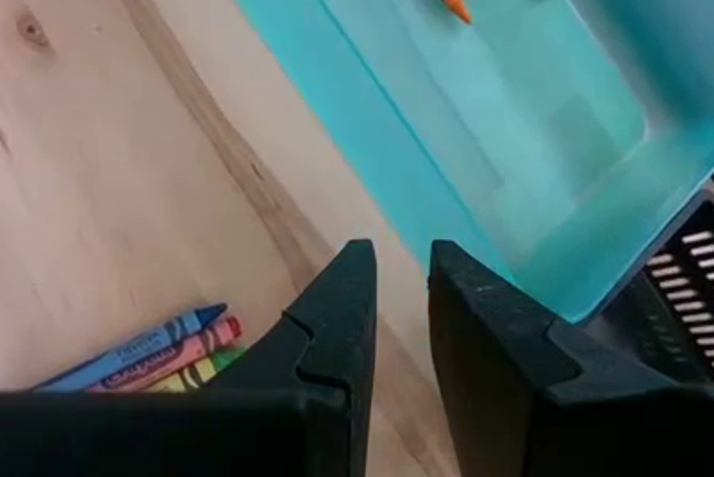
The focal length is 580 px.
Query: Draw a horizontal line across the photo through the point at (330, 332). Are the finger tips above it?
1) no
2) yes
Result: 2
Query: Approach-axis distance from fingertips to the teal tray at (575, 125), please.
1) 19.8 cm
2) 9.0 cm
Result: 1
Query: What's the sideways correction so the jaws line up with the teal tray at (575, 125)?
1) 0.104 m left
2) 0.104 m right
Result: 2
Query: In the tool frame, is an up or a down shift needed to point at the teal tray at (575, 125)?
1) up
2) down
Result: 2
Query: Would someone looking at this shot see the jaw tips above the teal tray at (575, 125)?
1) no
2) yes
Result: 1
